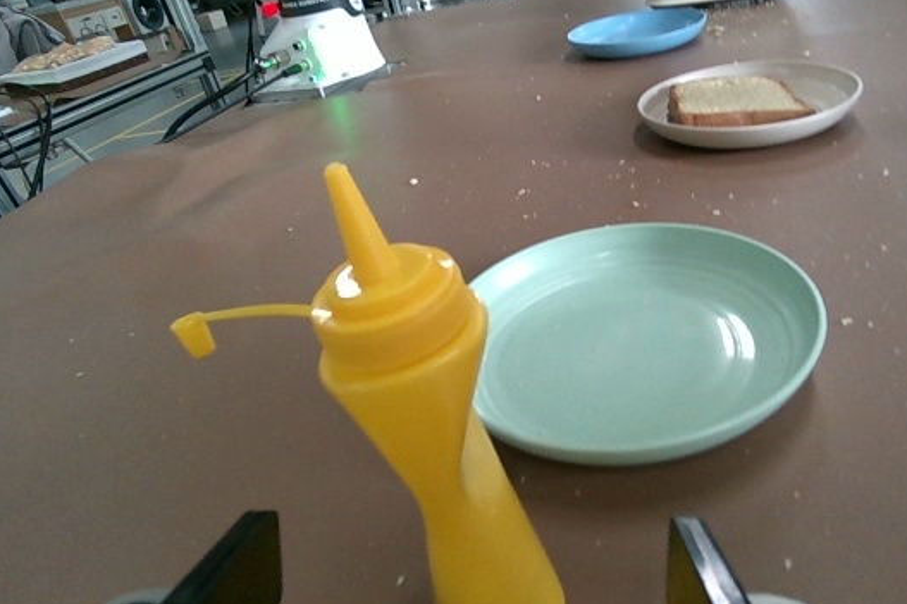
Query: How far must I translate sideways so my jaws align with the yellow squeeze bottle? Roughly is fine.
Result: Left 17 mm
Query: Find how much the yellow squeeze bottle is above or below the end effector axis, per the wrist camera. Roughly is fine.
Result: Up 54 mm
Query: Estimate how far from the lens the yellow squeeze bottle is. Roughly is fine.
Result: 150 mm
